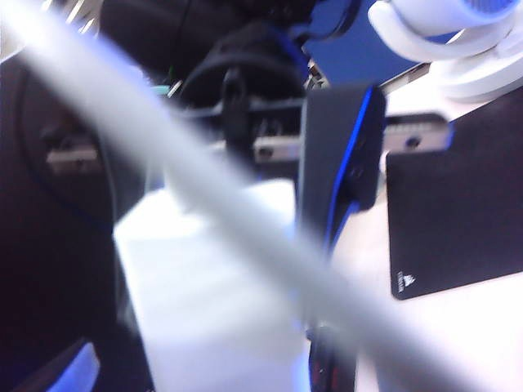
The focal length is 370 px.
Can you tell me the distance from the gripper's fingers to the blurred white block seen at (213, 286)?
1.8 cm

